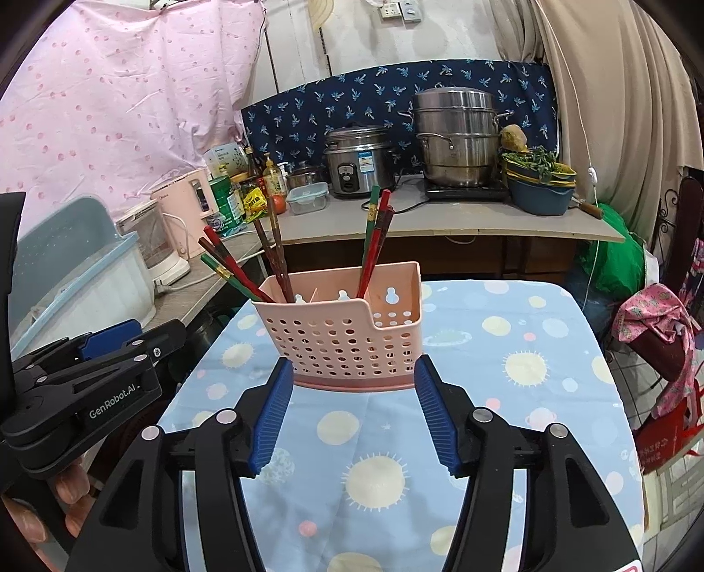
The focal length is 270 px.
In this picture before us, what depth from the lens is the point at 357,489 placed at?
0.23 m

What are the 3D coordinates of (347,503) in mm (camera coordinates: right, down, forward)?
(-7, 212, 220)

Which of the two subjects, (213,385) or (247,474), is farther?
(213,385)

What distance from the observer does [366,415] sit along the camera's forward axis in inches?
12.14

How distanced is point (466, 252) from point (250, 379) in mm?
666

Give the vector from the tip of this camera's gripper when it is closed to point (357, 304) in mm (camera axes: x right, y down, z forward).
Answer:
(3, -28, 131)

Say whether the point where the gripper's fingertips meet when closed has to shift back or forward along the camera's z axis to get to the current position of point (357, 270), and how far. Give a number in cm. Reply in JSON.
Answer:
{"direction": "forward", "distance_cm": 18.4}

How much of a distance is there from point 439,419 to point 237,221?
0.96 m

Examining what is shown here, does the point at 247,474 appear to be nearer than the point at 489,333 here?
Yes

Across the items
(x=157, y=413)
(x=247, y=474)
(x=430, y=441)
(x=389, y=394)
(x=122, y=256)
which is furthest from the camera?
(x=157, y=413)

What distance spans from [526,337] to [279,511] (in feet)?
1.32

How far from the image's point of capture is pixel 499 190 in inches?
28.49

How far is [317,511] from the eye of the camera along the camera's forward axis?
0.708 ft

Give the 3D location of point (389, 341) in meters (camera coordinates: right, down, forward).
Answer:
(0.038, 0.048, 0.288)

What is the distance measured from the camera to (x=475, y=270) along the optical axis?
79.3 cm

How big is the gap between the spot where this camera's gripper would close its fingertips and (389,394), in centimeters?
22.1

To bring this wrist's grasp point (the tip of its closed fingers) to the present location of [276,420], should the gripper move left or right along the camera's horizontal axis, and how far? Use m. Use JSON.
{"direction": "left", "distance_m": 0.030}

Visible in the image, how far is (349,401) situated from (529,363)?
250mm

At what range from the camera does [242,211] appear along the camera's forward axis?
39.63 inches

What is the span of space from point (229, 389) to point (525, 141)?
111.2 cm

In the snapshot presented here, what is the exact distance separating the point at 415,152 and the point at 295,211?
609 millimetres

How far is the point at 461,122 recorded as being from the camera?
63.5 cm

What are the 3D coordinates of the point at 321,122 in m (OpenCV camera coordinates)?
(-0.144, -0.778, 1.042)

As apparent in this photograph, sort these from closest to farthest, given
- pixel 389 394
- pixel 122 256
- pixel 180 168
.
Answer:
pixel 389 394, pixel 122 256, pixel 180 168

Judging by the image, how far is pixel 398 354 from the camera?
0.30 m

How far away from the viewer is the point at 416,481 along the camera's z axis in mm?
228
